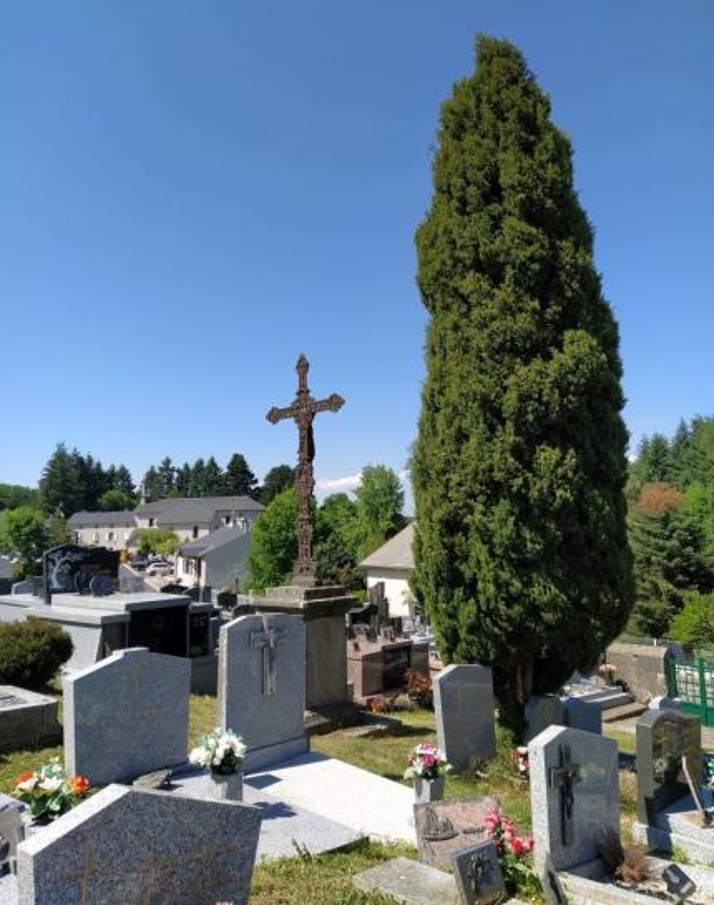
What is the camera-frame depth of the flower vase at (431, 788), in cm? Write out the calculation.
Opposite edges: (413, 789), (445, 789)
Real size parallel to the image plane ≈ 30.8 cm
Apparent size = 445 - 413 = 32 px
Focal length ≈ 680 px
Distance from the camera = focal length · real size / apparent size = 680 · 30.8 / 32 = 654.5 cm
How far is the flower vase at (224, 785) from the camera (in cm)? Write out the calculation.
Opposite edges: (210, 786), (243, 786)
Real size parallel to the image plane ≈ 30.3 cm
Apparent size = 243 - 210 = 33 px
Distance from the camera = focal length · real size / apparent size = 680 · 30.3 / 33 = 624.4 cm
